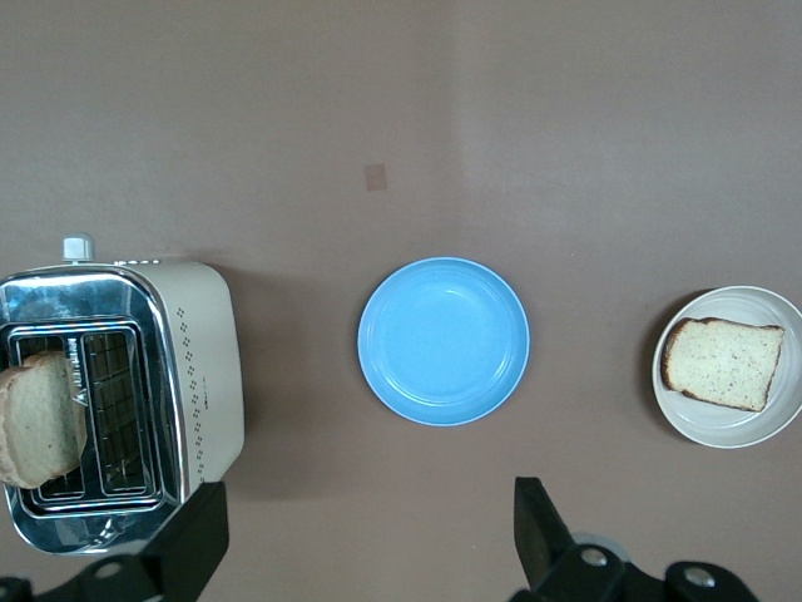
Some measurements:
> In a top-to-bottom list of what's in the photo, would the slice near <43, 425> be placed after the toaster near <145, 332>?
yes
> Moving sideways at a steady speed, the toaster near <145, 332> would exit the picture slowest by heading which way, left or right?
right
